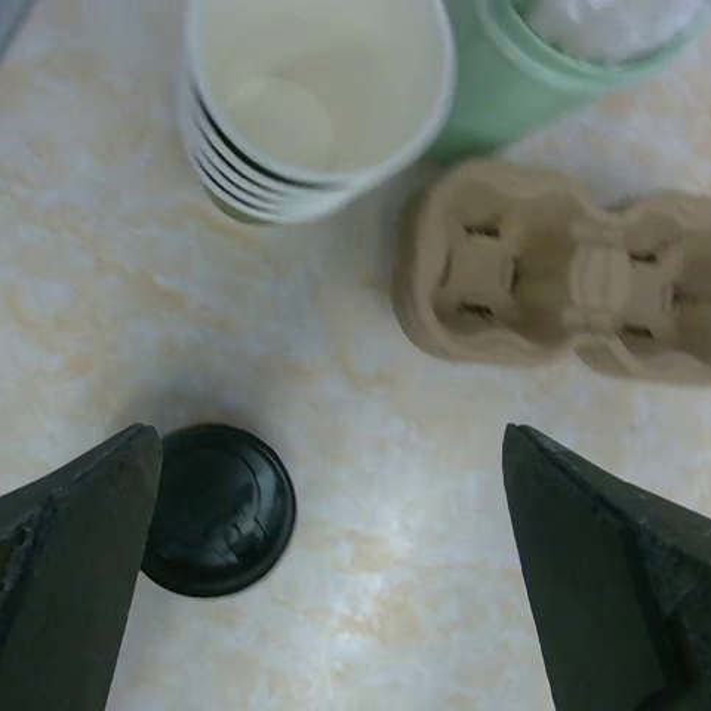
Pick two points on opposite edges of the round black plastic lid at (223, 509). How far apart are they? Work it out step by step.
Physical size: about 9.5 cm
Endpoints: (209, 596), (237, 429)
Size in pixels = sqrt((237 - 209)^2 + (596 - 429)^2) = 169 px
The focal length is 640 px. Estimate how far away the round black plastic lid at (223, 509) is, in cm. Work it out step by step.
Distance = focal length * physical size / size in pixels = 640 * 9.5 / 169 = 36.0 cm
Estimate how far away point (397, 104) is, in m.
0.248
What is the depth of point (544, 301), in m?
0.360
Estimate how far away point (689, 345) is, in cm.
38.5
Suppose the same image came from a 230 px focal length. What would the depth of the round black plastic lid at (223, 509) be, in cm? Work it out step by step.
Distance = focal length * physical size / size in pixels = 230 * 9.5 / 169 = 12.9 cm
